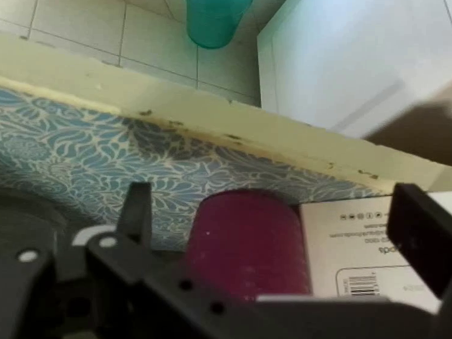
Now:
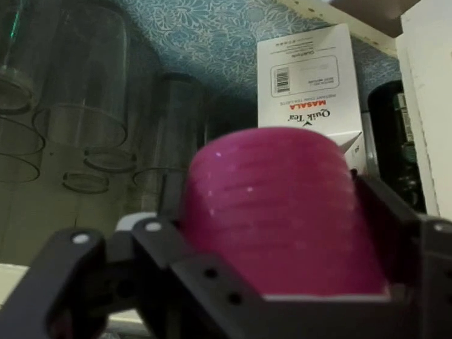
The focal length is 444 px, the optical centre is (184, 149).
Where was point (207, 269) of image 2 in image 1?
on the gripper
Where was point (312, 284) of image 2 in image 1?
moved
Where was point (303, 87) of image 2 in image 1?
hidden
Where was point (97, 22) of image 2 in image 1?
out of view
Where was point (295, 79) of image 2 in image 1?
hidden
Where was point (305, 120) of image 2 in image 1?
out of view
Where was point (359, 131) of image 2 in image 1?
out of view
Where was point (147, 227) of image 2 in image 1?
on the gripper
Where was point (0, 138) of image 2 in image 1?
out of view
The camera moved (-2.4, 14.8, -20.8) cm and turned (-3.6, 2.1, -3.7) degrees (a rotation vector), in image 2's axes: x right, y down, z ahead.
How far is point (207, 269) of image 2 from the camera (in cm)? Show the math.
Same point in image 1: it moves with the camera, so can't triangulate
Depth ~ 9.6 cm
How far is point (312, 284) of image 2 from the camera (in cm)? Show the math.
Same point in image 1: it moved, so can't triangulate
Depth ~ 12.1 cm
